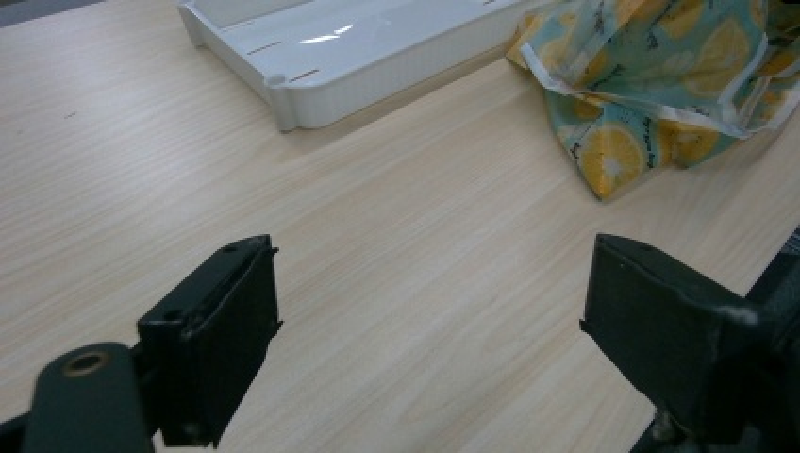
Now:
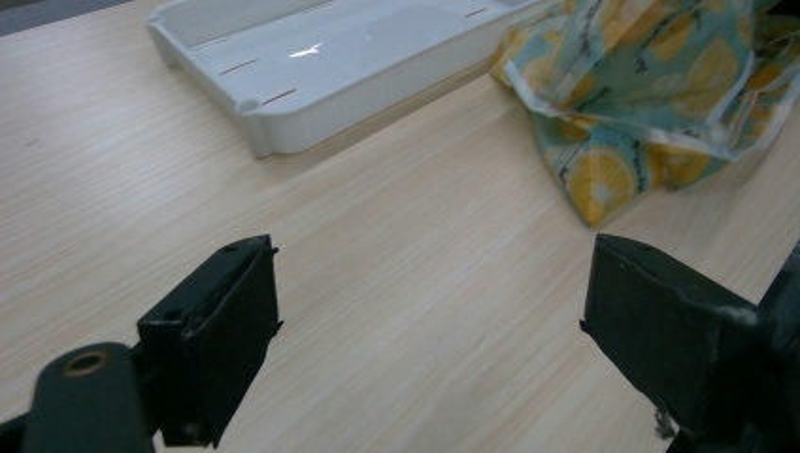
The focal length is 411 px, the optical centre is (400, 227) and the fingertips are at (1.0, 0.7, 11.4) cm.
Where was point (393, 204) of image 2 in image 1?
[412, 176]
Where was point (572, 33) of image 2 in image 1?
[587, 12]
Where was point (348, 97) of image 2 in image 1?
[370, 74]
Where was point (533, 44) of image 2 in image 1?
[548, 26]
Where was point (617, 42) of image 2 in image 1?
[629, 18]
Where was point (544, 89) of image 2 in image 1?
[558, 68]
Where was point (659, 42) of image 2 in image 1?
[671, 19]
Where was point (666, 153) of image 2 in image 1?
[677, 131]
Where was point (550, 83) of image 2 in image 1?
[564, 62]
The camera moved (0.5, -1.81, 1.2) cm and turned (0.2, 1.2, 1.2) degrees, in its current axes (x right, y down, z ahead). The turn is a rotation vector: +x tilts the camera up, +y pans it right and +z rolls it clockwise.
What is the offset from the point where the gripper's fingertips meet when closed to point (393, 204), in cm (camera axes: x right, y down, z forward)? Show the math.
In image 1: (412, 176)
Lens distortion: small
Without the rotation = (412, 176) rotated by (-0.2, -1.2, -1.2) degrees = (402, 177)
Shift in y = 177 − 204 = -27 px
Pixels from centre = 177 − 227 = -50 px
Depth = (focal length × move down − pixels from centre × move ahead) ÷ shift = (411 × (-1.81) − (-50) × 1.2) ÷ (-27) = (-743.91 − (-60)) ÷ (-27) = -683.91 ÷ (-27) = 25.3 cm
Right of the camera = (x − centre x) × depth ÷ focal length = (393 − 400) × 25.3 ÷ 411 = -0.4 cm
Down from the camera = (y − centre y) × depth ÷ focal length = (204 − 227) × 25.3 ÷ 411 = -1.4 cm
Offset = (right, down, depth) − fingertips = (-0.4, -1.4, 25.3) − (1.0, 0.7, 11.4) = (-1.4, -2.1, 13.9) cm
Would closing now pinch that exact spot? no
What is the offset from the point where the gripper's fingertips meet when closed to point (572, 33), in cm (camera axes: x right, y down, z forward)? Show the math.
In image 1: (587, 12)
Lens distortion: small
Without the rotation = (587, 12) rotated by (-0.2, -1.2, -1.2) degrees = (572, 12)
Shift in y = 12 − 33 = -21 px
Pixels from centre = 12 − 227 = -215 px
Depth = (focal length × move down − pixels from centre × move ahead) ÷ shift = (411 × (-1.81) − (-215) × 1.2) ÷ (-21) = (-743.91 − (-258)) ÷ (-21) = -485.91 ÷ (-21) = 23.1 cm
Right of the camera ≈ 9.8 cm
Down from the camera ≈ -11.0 cm
Offset = (right, down, depth) − fingertips = (9.8, -11.0, 23.1) − (1.0, 0.7, 11.4) = (8.8, -11.7, 11.7) cm
Would closing now pinch that exact spot? no
